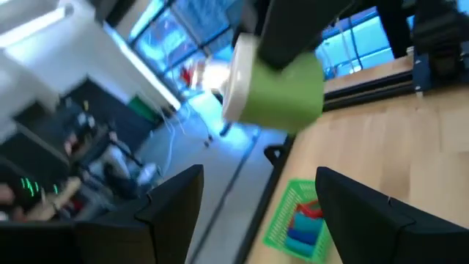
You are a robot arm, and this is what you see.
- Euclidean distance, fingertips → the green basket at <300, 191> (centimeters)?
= 44.6
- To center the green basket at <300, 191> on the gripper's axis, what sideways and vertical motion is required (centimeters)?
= 13.0 to the right, then 24.1 down
